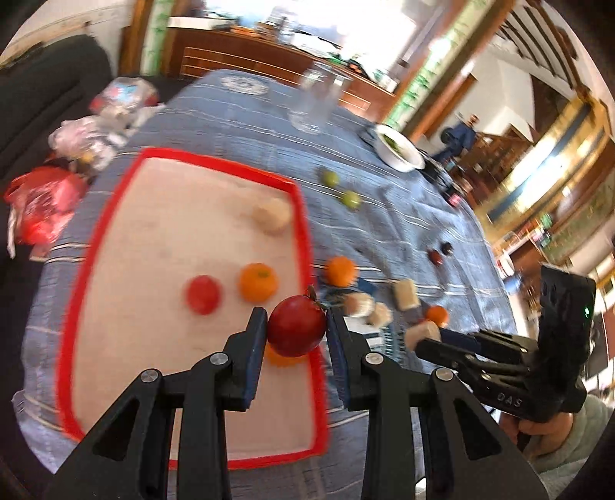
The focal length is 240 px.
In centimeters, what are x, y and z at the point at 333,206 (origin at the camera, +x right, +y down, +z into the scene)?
(5.5, -6.6, 33.5)

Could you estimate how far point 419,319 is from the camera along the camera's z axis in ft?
0.938

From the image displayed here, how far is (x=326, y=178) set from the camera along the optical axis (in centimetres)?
36.3

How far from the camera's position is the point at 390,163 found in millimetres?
516

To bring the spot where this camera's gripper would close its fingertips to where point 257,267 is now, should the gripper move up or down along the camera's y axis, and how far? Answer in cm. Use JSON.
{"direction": "up", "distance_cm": 2.2}

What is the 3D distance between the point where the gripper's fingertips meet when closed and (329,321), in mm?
28

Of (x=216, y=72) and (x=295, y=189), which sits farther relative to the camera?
(x=216, y=72)

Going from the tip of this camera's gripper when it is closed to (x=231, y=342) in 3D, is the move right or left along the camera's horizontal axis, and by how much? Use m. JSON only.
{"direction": "left", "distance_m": 0.026}

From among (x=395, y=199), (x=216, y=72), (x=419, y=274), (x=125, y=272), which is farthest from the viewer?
(x=216, y=72)

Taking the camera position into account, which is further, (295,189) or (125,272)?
(295,189)

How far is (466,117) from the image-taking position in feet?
11.197

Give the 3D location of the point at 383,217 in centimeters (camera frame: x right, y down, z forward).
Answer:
(14.4, -5.8, 36.8)

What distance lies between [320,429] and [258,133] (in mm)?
433

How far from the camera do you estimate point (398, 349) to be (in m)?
0.252

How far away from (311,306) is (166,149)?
248 mm

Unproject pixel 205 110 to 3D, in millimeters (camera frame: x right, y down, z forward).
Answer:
(-167, -263, 360)

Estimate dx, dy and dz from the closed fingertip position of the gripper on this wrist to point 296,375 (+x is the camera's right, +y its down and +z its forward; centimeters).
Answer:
(0.1, 7.5, 6.0)

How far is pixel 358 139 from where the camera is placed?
548 millimetres

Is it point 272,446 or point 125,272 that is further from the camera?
point 125,272

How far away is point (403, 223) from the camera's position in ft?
1.246

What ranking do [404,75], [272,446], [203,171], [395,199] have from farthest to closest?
[404,75] > [395,199] > [203,171] > [272,446]

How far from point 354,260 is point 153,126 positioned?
36.5 cm

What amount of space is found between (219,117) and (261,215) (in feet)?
0.834

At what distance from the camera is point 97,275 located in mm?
155

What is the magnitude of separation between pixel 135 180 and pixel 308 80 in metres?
0.332

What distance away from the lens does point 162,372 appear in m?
0.146

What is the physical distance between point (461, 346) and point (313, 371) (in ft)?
0.456
